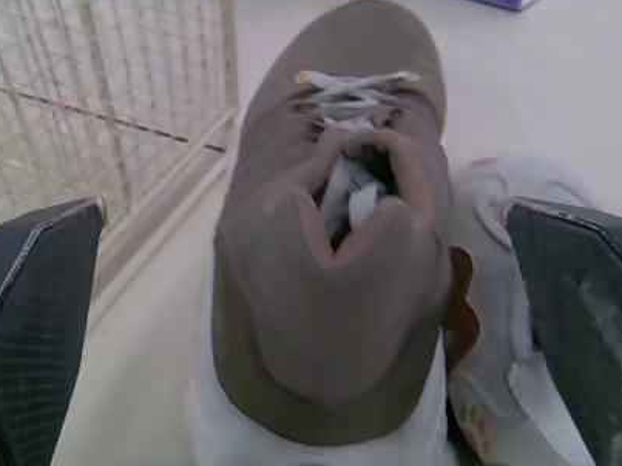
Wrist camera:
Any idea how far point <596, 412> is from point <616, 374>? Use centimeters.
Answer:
Approximately 0.7 cm.
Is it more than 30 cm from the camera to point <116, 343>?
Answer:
No
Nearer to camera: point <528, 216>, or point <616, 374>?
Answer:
That would be point <616, 374>.
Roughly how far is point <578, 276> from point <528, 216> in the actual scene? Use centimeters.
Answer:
Approximately 1.7 cm.
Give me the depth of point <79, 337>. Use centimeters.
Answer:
That's 8.6 cm.
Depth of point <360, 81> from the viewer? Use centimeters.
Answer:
I'd estimate 19.0 cm.
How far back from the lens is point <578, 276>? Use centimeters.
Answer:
Looks like 8.5 cm.
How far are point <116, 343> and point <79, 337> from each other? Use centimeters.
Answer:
I get 13.8 cm.
